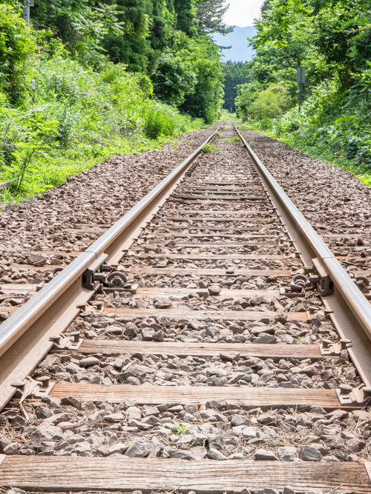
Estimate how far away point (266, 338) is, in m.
2.842
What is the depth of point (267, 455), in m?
1.870
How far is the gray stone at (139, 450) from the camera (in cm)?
188.2
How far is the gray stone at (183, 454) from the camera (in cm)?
188.5
